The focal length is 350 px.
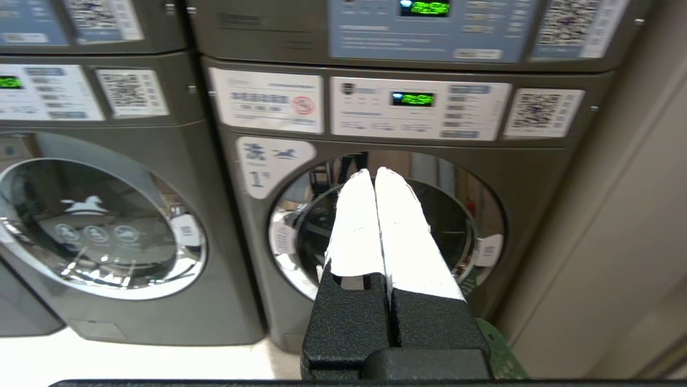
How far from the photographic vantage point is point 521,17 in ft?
1.579

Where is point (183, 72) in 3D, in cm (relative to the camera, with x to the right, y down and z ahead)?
(-28.9, -21.6, 62.1)

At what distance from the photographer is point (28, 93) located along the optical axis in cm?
61.7

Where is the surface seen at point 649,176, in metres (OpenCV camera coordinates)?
(0.532, -0.034, 0.614)

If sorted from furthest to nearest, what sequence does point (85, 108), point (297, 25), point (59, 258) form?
point (59, 258), point (85, 108), point (297, 25)

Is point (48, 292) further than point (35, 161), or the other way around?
point (48, 292)

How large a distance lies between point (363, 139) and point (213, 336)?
918 mm

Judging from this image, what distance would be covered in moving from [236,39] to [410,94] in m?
0.280

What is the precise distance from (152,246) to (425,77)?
2.548ft

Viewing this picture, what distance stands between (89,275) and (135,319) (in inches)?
8.77

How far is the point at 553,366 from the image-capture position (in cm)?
102.1

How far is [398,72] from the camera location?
0.540 m

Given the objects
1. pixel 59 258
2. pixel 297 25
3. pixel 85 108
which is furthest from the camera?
pixel 59 258

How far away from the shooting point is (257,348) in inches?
47.93

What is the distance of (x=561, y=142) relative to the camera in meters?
0.615

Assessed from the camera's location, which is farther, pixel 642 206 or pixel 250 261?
pixel 250 261

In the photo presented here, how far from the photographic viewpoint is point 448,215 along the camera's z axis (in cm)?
75.2

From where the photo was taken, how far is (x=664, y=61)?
52.5 centimetres

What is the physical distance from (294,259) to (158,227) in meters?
0.338

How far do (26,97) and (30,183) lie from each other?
9.88 inches

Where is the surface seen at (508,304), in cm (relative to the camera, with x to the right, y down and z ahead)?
(45.3, 30.6, 98.7)

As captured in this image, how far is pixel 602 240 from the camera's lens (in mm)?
716

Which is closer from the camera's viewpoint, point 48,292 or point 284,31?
point 284,31
